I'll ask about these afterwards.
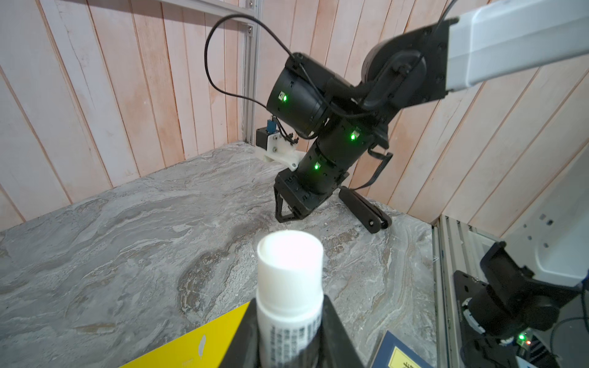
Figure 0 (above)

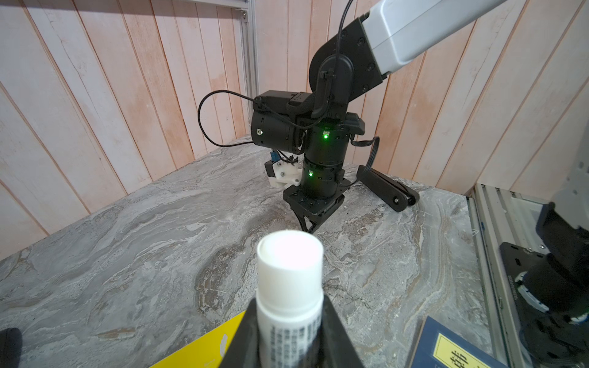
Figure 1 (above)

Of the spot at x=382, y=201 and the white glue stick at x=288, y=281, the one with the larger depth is the spot at x=382, y=201.
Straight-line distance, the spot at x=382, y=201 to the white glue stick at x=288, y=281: 18.8 inches.
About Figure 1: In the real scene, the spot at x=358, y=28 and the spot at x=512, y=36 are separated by 18.8 inches, point to point.
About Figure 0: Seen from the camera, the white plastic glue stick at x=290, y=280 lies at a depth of 2.6 inches.
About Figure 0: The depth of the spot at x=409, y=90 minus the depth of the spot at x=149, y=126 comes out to -13.7 inches.
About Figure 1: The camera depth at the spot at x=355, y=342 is 10.5 inches.
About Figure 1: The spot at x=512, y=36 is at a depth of 16.5 inches.
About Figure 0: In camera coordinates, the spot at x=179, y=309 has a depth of 12.1 inches.
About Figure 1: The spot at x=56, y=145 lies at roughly 15.2 inches from the camera.
